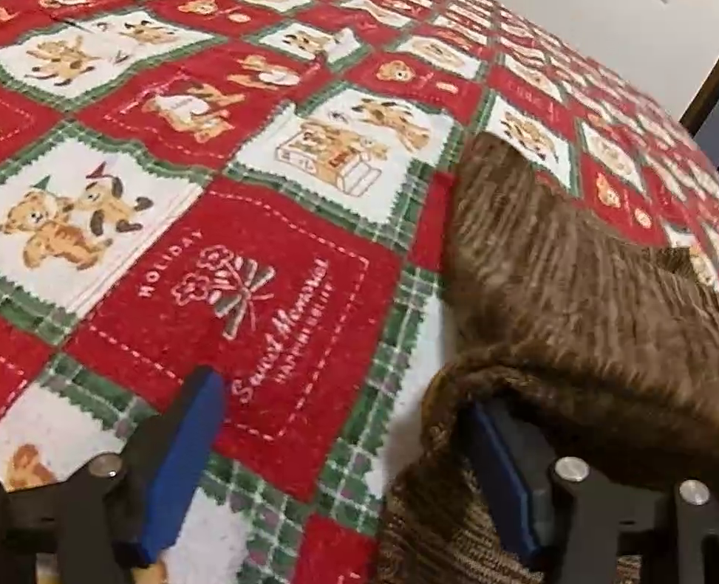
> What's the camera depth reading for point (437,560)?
9.8 cm
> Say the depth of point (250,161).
18.1 cm
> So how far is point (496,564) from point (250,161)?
17.2 cm
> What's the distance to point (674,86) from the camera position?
162.9 cm
